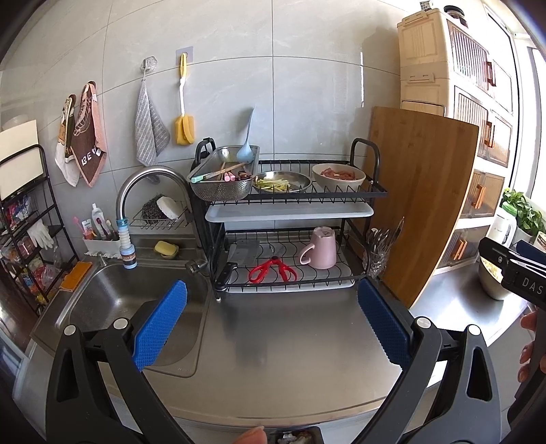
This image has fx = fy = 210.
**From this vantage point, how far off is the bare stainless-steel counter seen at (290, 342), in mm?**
422

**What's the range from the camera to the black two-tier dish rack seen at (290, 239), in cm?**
71.2

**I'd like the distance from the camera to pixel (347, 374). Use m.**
0.335

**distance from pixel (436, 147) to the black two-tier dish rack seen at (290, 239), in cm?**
53.1

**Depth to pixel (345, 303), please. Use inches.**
20.2

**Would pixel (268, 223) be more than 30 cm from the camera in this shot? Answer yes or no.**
yes

